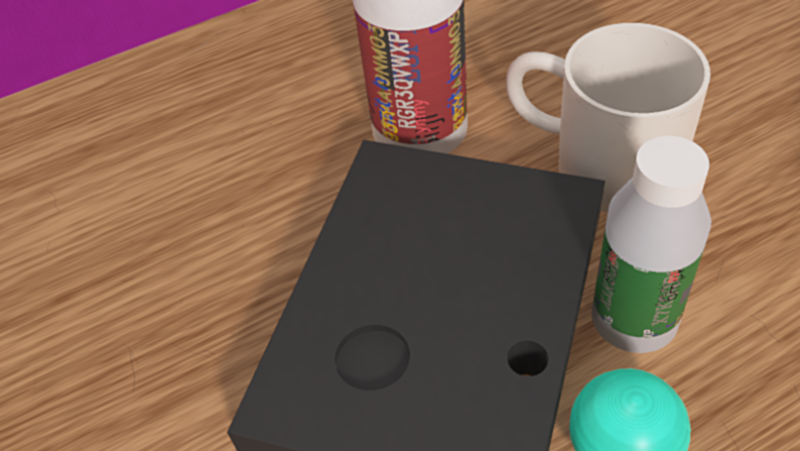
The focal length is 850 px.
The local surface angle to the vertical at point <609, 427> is 53 degrees.
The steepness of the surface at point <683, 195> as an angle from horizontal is 90 degrees.
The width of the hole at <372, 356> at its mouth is 4 cm.
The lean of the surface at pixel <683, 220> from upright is 23 degrees.
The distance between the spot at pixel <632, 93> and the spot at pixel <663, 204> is 18 cm.
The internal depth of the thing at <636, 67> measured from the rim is 8 cm.
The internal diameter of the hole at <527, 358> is 2 cm.
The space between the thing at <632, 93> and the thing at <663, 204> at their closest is 5 cm.
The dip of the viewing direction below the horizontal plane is 50 degrees.
